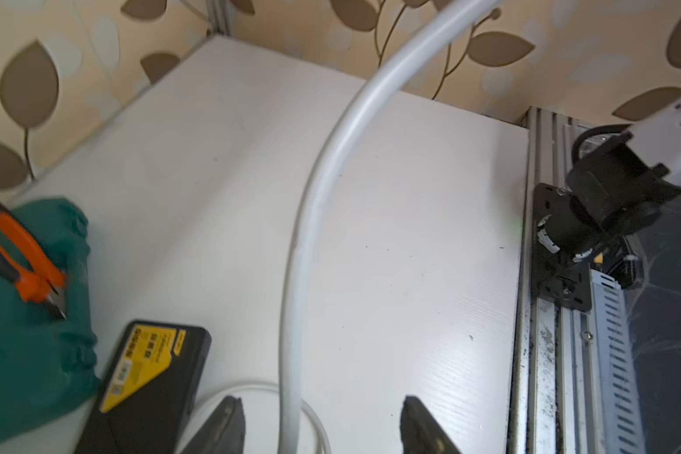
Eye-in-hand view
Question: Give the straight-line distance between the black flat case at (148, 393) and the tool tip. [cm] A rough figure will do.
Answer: ~27 cm

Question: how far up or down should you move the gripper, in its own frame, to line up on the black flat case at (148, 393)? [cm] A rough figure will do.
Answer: down by 16 cm

